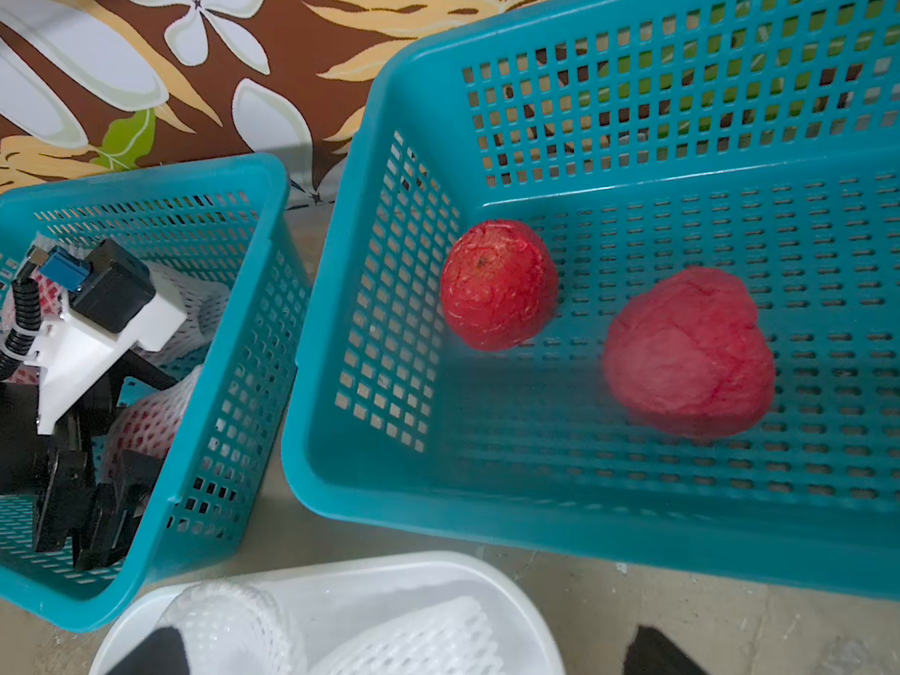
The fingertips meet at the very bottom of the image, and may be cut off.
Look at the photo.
How far is the teal basket at column 820, row 116 from the end effector fingertips? Answer in a sentence. The Euclidean distance from the gripper fingertips to the teal basket at column 820, row 116 is 33.8 cm.
